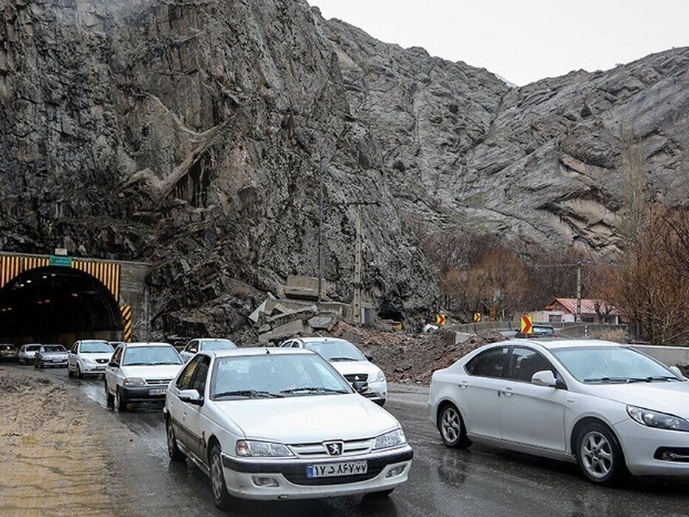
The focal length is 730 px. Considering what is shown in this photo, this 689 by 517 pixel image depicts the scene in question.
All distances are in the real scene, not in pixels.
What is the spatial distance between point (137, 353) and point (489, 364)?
10.3 meters

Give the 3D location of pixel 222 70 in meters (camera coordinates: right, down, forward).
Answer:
(-9.13, -14.09, 54.87)

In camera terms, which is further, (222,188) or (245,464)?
(222,188)

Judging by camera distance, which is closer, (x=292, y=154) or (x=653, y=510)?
(x=653, y=510)

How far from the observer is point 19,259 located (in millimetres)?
43117

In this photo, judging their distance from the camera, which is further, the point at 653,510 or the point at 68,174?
the point at 68,174

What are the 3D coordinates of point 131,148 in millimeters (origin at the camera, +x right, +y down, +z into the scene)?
(-15644, -8106, 53820)

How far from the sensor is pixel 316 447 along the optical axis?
20.7 ft

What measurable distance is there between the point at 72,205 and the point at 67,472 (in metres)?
45.8

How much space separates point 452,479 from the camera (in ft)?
26.1

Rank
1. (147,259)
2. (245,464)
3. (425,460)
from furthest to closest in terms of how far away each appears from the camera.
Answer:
1. (147,259)
2. (425,460)
3. (245,464)

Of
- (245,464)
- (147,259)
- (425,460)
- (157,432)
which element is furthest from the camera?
(147,259)

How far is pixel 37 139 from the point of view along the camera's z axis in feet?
169

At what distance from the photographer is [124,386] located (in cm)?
1539

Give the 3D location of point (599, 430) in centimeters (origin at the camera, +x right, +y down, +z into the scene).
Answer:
(264, 177, 751)

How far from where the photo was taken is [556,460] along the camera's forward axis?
347 inches

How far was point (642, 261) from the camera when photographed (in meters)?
26.7

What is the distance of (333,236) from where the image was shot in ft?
184

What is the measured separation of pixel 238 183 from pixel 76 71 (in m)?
15.7

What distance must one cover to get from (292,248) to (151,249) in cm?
981

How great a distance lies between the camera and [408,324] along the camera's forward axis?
60913 millimetres

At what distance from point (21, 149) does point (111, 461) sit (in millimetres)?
46969

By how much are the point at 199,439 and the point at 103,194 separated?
4778 centimetres
